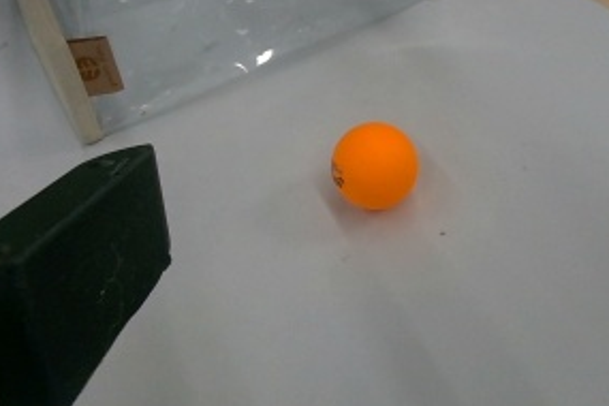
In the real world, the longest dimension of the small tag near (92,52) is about 1 inch.
